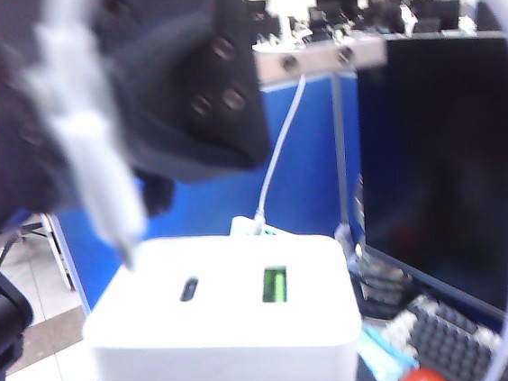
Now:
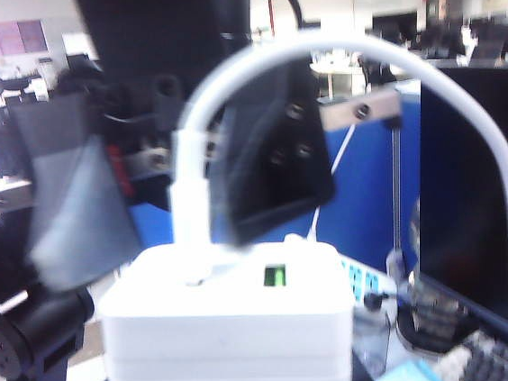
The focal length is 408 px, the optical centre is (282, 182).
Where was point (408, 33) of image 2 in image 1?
[350, 11]
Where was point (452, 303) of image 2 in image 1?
[397, 271]
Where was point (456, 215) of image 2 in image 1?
[396, 186]
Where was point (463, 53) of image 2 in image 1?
[401, 31]
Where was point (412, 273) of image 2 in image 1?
[358, 245]
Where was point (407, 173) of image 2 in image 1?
[351, 148]
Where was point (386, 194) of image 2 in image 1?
[332, 170]
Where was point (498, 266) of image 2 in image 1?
[436, 232]
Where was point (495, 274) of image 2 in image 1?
[434, 240]
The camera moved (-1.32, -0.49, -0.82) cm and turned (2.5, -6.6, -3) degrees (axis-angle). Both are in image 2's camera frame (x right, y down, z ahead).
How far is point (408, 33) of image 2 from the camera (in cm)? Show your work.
Same point in image 1: (350, 11)
Lens distortion: small
Without the rotation = (350, 11) rotated by (-2.5, 6.6, 3) degrees = (406, 32)
Parallax in x = 406 − 408 = -2 px, too small to triangulate
Depth ≈ 468.3 cm
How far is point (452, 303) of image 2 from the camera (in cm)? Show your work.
Same point in image 1: (397, 271)
Lens distortion: small
Without the rotation = (397, 271) rotated by (-2.5, 6.6, 3) degrees = (446, 301)
Parallax in x = 446 − 452 = -6 px, too small to triangulate
Depth ≈ 74.4 cm
